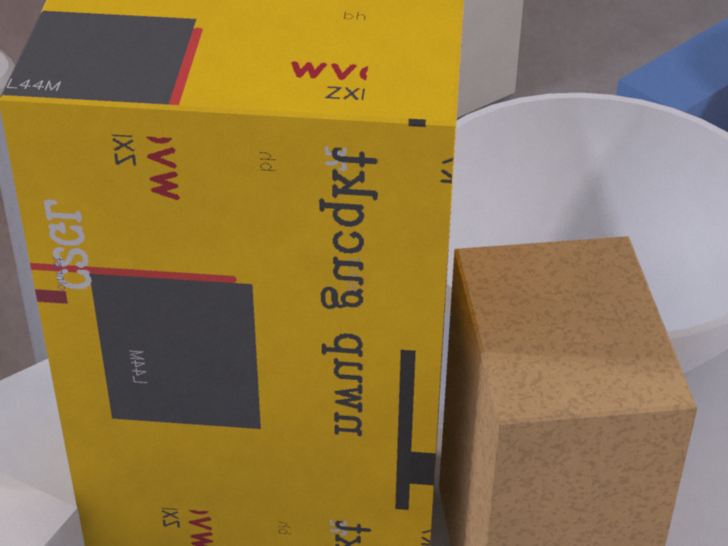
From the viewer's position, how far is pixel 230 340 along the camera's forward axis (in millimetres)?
349

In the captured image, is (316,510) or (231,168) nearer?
(231,168)

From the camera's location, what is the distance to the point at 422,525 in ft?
1.27

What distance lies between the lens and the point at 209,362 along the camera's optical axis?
1.164ft

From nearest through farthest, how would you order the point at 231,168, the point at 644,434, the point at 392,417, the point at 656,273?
the point at 231,168, the point at 644,434, the point at 392,417, the point at 656,273

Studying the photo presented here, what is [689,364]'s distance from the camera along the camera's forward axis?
17.07 inches

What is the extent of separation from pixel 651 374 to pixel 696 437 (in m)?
0.12

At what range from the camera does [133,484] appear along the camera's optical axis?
388 millimetres

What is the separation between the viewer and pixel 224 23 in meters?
0.33

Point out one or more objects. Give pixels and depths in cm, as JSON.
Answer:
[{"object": "box", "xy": [560, 400], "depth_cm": 33.3}]

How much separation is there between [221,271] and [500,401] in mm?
71

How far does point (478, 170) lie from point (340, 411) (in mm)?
167

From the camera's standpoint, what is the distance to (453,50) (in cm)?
32.2

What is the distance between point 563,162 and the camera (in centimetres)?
51.6

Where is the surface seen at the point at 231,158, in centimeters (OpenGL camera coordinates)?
(-2.9, 2.5, -31.2)

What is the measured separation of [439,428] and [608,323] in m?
0.12

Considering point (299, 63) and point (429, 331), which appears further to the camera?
point (429, 331)

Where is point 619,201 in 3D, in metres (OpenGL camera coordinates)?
(0.091, 0.025, -0.515)
